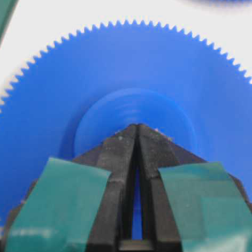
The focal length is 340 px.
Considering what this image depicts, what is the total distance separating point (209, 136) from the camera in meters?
0.162

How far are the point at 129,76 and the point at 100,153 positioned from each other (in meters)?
0.066

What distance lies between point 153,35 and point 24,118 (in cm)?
7.4

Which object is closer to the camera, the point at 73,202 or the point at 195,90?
the point at 73,202

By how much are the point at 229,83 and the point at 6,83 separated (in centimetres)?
10.7

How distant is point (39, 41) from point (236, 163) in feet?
0.363

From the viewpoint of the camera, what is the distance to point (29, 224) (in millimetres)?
67

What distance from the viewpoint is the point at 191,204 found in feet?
0.244

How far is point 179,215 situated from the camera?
0.071m

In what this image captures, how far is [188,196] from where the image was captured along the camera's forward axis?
7.7 cm

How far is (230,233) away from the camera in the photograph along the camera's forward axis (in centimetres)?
6.5

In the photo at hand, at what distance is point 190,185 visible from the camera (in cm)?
8.1

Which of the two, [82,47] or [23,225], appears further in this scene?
[82,47]

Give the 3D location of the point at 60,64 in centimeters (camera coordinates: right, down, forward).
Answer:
(-3.2, -3.0, 16.4)

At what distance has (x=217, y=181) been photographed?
8.2cm

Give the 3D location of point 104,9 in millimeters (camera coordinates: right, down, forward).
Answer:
(-11, -58, 168)

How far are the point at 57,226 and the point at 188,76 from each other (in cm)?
11.6

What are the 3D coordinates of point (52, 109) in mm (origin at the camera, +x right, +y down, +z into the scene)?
(-35, -8, 162)

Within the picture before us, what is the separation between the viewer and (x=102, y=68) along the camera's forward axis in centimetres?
16.5

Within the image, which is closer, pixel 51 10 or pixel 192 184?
pixel 192 184
